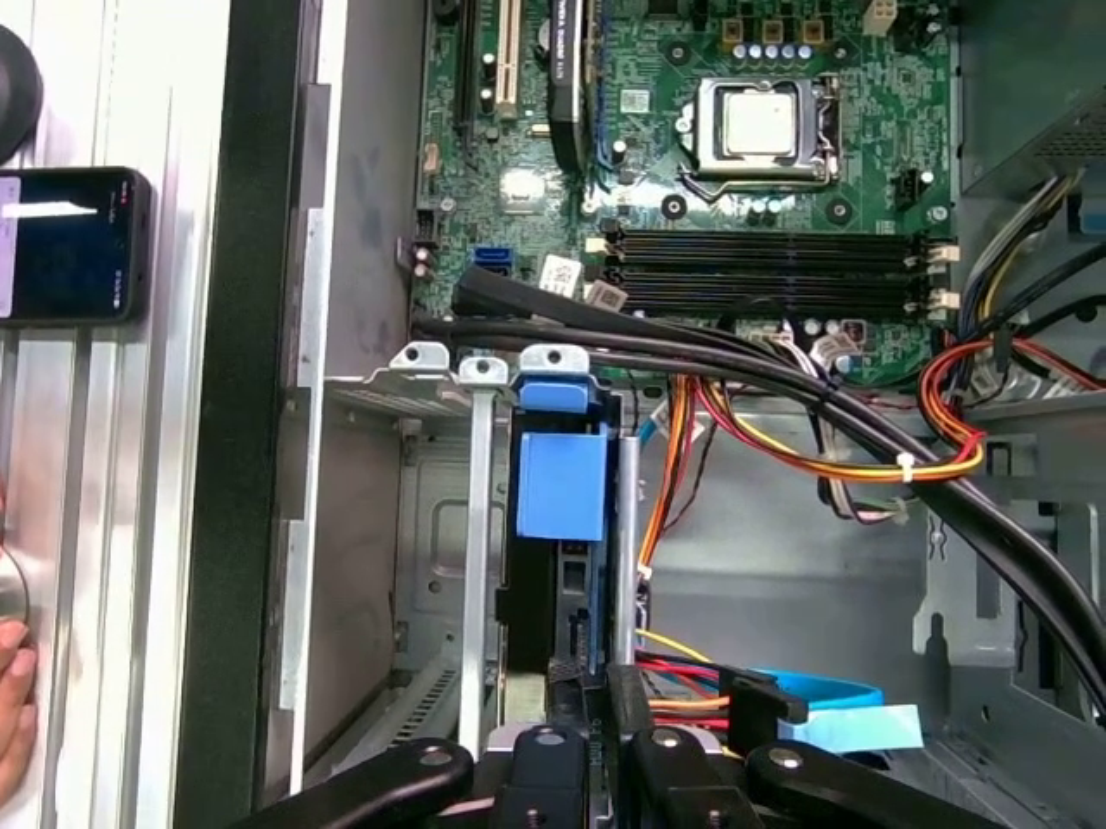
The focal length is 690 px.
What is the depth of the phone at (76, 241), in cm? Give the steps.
Real size ≈ 7.9 cm
Edge pixels: (76, 168), (76, 325)
Size in pixels = 325 - 168 = 157 px
Distance from the camera = focal length * real size / size in pixels = 690 * 7.9 / 157 = 34.7 cm
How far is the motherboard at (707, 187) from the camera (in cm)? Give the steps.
Real size ≈ 24.5 cm
Edge pixels: (419, 180), (953, 194)
Size in pixels = sqrt((953 - 419)^2 + (194 - 180)^2) = 534 px
Distance from the camera = focal length * real size / size in pixels = 690 * 24.5 / 534 = 31.7 cm
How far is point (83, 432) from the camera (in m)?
0.343
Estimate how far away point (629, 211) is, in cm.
31.4
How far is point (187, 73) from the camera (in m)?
0.352
